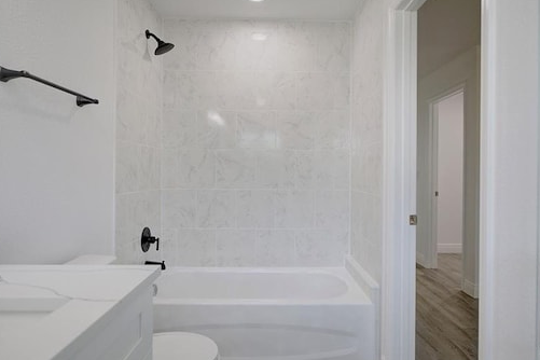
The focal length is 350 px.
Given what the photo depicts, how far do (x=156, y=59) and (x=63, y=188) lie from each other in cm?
149

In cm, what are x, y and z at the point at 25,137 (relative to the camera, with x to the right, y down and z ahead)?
(-90, -16, 132)

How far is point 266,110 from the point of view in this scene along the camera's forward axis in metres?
2.84

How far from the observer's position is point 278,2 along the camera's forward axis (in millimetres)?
2524

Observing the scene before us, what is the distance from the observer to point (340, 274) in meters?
2.71

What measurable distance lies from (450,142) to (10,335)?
574 centimetres

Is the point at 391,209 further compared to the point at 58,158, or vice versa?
the point at 391,209

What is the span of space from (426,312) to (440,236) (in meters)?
2.66

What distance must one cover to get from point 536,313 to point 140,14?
8.61ft

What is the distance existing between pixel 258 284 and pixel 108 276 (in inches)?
75.0

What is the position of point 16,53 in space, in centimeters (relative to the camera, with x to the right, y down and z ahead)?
(-90, -45, 126)

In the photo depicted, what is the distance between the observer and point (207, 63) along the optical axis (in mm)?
2838

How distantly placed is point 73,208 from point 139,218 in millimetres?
784

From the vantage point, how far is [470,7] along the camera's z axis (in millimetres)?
2628

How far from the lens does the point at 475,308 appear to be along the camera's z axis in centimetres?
307

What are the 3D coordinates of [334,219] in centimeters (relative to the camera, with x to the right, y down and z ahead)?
(53, 32, 288)

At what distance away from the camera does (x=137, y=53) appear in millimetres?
2338

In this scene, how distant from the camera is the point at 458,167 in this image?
5345 millimetres

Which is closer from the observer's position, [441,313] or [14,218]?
[14,218]

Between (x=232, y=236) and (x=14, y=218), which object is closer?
(x=14, y=218)

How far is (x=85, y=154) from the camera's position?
174 cm

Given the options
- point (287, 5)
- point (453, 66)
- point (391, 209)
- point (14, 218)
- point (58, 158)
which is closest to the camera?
point (14, 218)

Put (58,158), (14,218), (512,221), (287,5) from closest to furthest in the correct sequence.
(512,221)
(14,218)
(58,158)
(287,5)
